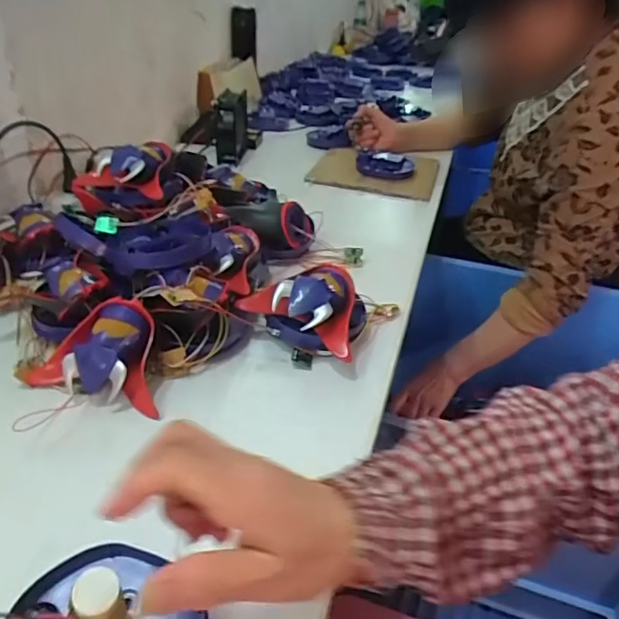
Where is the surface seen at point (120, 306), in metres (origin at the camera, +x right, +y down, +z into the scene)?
(-0.175, -0.003, 0.490)

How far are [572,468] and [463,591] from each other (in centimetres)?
9.4

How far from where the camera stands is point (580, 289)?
0.801 meters

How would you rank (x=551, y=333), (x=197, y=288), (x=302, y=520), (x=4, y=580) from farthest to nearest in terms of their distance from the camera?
(x=551, y=333)
(x=197, y=288)
(x=4, y=580)
(x=302, y=520)

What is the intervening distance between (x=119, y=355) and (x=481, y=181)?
91.7 centimetres

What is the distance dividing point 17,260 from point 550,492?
0.587 m

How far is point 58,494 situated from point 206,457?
0.223m

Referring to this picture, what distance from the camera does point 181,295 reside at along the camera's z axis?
0.493 m

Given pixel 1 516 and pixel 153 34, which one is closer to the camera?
pixel 1 516

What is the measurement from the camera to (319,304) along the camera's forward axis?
20.58 inches

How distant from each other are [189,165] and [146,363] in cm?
40.1

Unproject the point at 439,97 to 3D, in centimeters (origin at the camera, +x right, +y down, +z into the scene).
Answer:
(35.2, -57.5, 143.8)

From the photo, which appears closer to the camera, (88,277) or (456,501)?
(456,501)

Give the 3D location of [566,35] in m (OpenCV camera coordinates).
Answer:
(0.391, -0.417, 0.808)

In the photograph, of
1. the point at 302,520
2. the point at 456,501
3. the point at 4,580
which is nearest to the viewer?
the point at 302,520

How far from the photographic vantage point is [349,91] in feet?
5.049

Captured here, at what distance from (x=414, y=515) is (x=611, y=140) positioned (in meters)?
0.660

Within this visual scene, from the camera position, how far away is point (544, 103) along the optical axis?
2.780 feet

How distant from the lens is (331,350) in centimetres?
52.9

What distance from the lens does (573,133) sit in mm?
722

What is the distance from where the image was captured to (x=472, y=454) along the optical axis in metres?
0.309

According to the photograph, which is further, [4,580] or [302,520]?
[4,580]

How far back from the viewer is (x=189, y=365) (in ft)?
1.685
